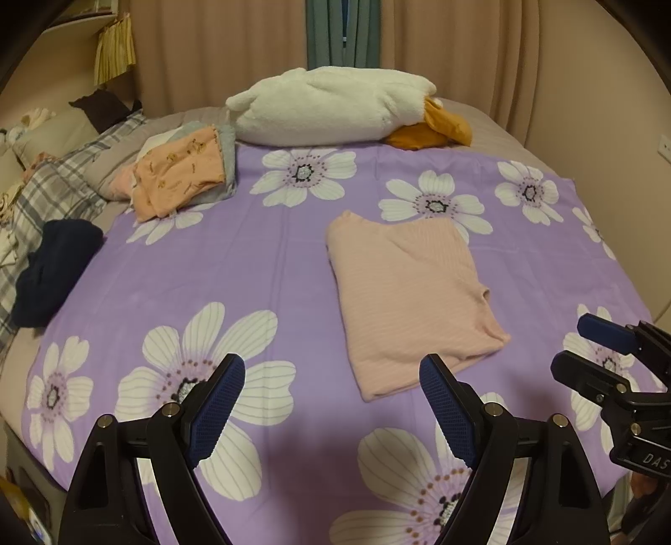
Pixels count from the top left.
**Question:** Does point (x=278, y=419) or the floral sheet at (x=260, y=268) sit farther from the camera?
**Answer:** The floral sheet at (x=260, y=268)

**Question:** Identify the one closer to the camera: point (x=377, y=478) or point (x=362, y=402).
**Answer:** Point (x=377, y=478)

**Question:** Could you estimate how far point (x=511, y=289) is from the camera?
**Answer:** 328 mm

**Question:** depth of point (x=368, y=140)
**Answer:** 544 mm

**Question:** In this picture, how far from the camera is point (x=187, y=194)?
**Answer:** 486 mm

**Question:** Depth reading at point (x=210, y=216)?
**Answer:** 485 mm

